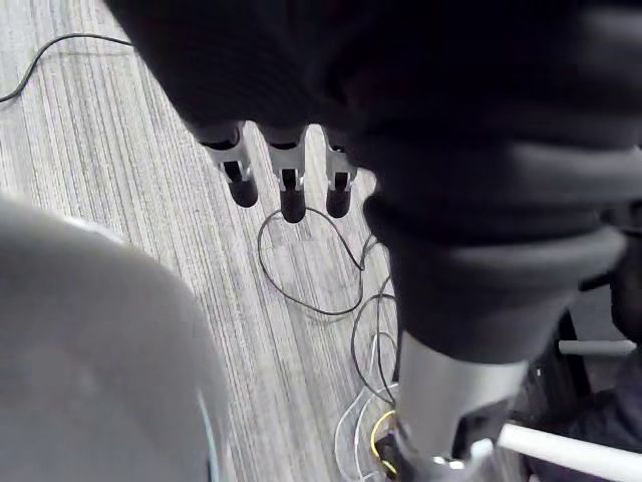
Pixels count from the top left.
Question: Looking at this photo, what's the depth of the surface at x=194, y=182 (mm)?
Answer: 535 mm.

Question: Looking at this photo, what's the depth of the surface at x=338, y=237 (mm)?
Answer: 707 mm.

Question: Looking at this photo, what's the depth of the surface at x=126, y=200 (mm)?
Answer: 469 mm.

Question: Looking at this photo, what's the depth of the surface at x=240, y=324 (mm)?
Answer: 557 mm.

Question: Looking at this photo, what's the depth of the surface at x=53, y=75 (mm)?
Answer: 453 mm.

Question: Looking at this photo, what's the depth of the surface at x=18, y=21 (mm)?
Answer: 441 mm.

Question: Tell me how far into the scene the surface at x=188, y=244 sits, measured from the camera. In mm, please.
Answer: 510 mm.

